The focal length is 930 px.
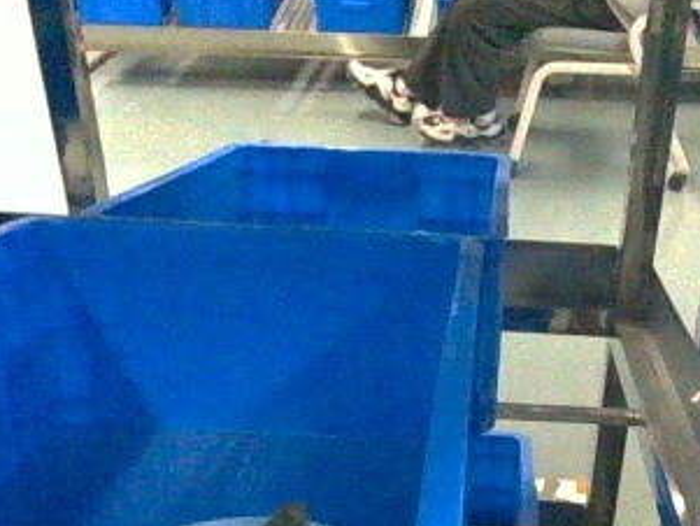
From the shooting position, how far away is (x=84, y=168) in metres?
1.159

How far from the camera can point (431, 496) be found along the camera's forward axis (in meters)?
0.305

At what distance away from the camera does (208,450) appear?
2.251 feet

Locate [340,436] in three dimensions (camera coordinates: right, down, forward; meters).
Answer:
(-0.006, 0.131, 0.698)

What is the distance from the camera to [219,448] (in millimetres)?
689

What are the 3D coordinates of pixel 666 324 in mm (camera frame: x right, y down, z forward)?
(323, 63, 923)

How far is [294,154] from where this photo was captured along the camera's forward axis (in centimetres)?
112.3

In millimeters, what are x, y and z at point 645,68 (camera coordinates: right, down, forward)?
(311, -205, 967)

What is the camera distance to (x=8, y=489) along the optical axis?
0.634 meters

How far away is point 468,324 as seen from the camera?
47.2 centimetres

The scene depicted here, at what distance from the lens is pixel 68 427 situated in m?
0.713

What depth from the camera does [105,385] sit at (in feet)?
2.331
